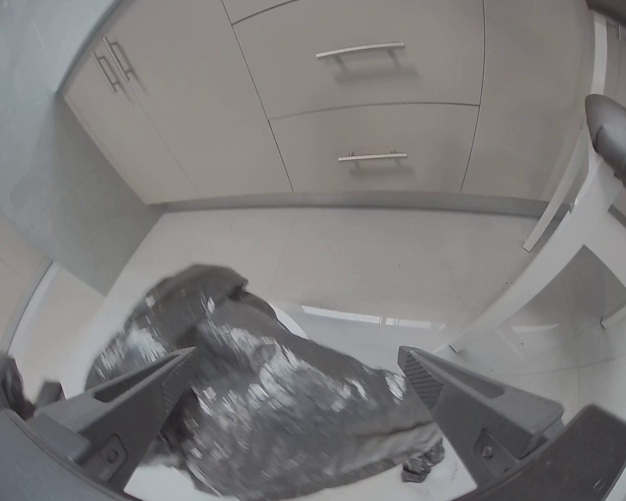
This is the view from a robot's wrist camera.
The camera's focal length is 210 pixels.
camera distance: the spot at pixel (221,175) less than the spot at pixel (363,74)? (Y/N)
N
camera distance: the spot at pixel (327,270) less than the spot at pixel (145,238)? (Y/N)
Y
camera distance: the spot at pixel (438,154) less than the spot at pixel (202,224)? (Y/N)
Y
